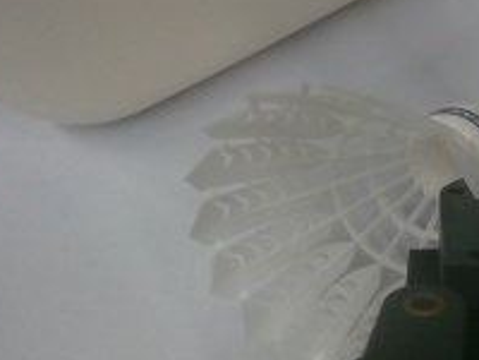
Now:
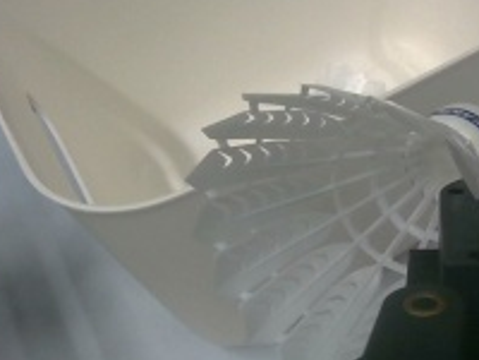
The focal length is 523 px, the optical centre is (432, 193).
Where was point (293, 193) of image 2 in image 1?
moved
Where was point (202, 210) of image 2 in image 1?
moved
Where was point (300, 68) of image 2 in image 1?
out of view
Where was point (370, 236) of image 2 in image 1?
moved
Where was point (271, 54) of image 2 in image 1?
out of view
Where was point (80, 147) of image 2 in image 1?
out of view
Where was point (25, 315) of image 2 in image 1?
out of view
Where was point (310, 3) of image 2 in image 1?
out of view
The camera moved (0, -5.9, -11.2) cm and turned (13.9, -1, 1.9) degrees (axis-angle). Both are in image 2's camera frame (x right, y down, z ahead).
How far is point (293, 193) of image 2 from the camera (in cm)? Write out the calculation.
Same point in image 1: it moved, so can't triangulate
Depth by eye ≈ 15.2 cm
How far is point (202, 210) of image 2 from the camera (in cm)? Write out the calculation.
Same point in image 1: it moved, so can't triangulate
Depth by eye ≈ 16.1 cm
